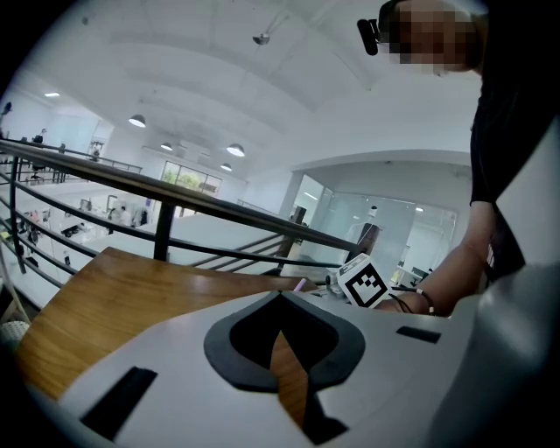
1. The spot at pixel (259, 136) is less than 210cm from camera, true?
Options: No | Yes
No
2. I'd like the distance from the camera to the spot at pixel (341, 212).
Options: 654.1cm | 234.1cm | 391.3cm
391.3cm
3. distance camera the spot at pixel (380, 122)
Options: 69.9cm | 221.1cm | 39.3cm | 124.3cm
124.3cm
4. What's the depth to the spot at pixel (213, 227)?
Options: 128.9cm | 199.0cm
199.0cm
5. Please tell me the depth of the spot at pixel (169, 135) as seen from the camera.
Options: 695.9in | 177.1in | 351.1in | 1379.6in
177.1in
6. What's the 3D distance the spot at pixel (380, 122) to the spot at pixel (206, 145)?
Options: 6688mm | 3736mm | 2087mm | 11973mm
6688mm
